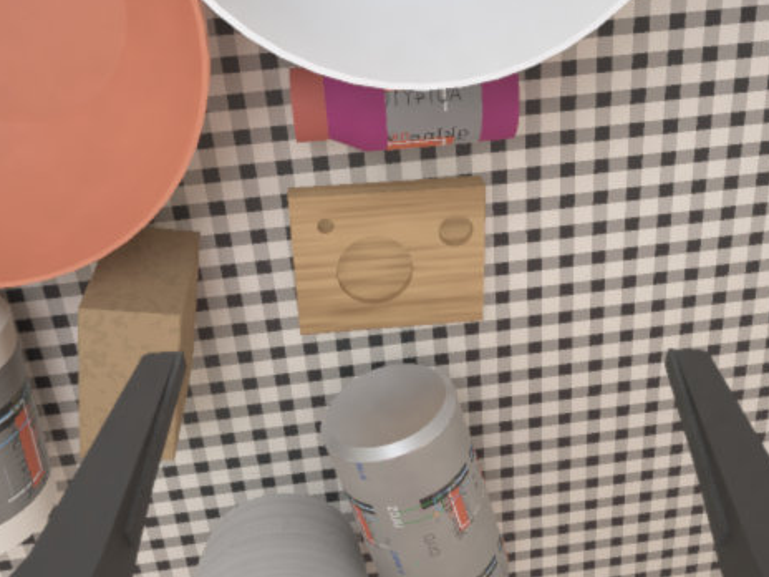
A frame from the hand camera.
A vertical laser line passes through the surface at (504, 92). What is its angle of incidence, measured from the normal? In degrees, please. Approximately 13 degrees
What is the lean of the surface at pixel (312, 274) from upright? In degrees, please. Approximately 90 degrees
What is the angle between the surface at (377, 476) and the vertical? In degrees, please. Approximately 70 degrees
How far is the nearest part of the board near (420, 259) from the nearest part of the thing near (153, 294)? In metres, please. Approximately 0.041 meters
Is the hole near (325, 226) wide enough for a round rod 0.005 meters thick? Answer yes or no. Yes
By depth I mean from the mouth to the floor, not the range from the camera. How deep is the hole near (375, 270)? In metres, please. Approximately 0.005 meters
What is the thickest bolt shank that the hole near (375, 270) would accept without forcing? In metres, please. Approximately 0.035 meters
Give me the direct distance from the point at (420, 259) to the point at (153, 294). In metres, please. Approximately 0.121 meters
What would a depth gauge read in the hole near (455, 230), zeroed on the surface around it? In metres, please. Approximately 0.005 meters
